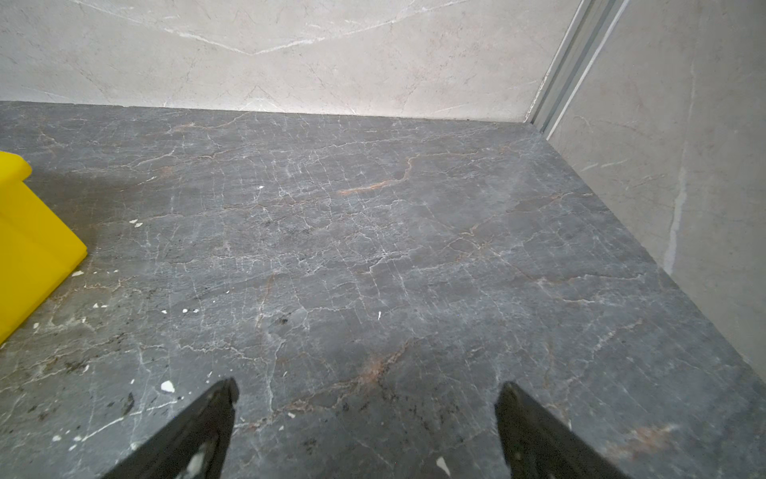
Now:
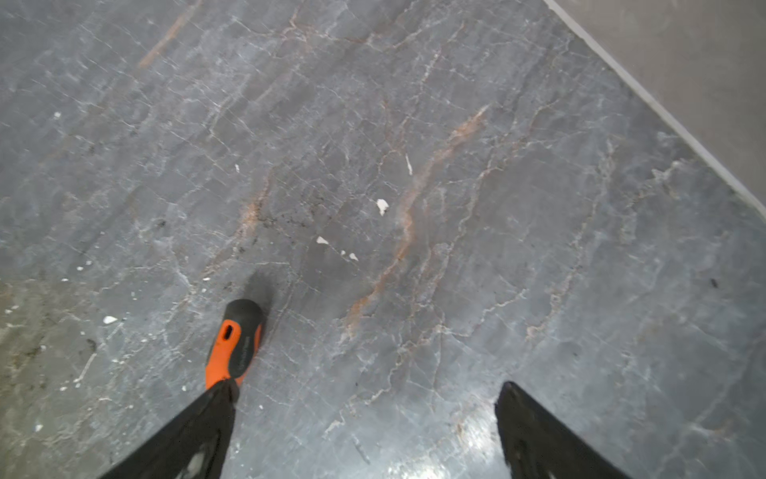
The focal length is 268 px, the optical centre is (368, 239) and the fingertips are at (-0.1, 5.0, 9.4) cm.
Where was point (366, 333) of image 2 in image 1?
out of view
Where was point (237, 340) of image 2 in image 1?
out of view
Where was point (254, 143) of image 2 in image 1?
[405, 303]
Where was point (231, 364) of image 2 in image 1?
out of view
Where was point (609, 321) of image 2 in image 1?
out of view
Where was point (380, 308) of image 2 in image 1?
out of view
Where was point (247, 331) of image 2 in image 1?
out of view
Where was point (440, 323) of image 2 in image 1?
out of view
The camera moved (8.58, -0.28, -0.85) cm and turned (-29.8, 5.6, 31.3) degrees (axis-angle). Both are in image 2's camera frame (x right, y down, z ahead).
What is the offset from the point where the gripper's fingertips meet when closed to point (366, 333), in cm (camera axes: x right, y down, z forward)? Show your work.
Match in image 1: out of view, so can't triangulate
Depth by eye ≈ 17.1 cm
Right of the camera ≈ -0.2 cm
Down from the camera ≈ 5.6 cm
From the fingertips = (right, down, depth) - fingertips = (-0.2, 5.6, 17.1) - (-0.1, 5.0, 9.4) = (-0.1, 0.6, 7.7) cm
Would the fingertips close on that exact spot? no
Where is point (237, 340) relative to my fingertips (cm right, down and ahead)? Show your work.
Match in image 1: out of view, so can't triangulate
Depth by eye ≈ 15.5 cm
Right of the camera ≈ -7.5 cm
Down from the camera ≈ 5.5 cm
From the fingertips = (right, down, depth) - fingertips = (-7.5, 5.5, 15.5) - (-0.1, 5.0, 9.4) = (-7.4, 0.5, 6.1) cm
Would the fingertips close on that exact spot? no
